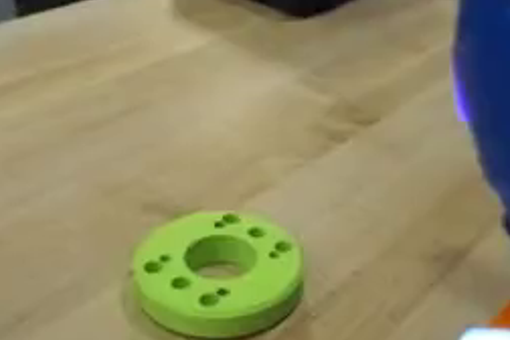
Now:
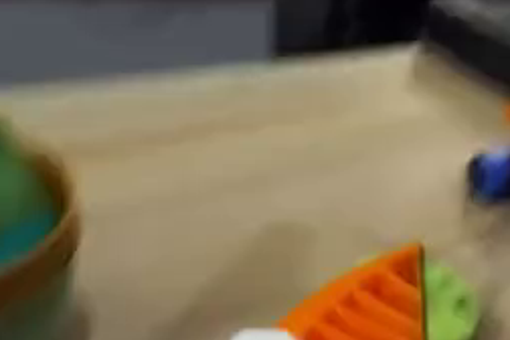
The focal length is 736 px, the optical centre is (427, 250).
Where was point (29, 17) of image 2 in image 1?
out of view
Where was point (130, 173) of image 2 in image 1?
out of view
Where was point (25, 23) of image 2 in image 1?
out of view
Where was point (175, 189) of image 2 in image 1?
out of view
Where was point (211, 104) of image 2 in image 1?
out of view
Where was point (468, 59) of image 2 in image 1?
out of view
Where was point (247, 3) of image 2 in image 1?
out of view
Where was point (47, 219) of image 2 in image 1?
out of view
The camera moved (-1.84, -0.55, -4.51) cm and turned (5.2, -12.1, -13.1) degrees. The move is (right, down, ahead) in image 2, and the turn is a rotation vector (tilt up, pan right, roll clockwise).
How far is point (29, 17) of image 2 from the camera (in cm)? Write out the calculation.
In image 1: out of view, so can't triangulate
Estimated depth ≈ 139.0 cm
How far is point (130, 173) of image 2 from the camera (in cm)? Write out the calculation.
In image 1: out of view, so can't triangulate
Estimated depth ≈ 53.1 cm
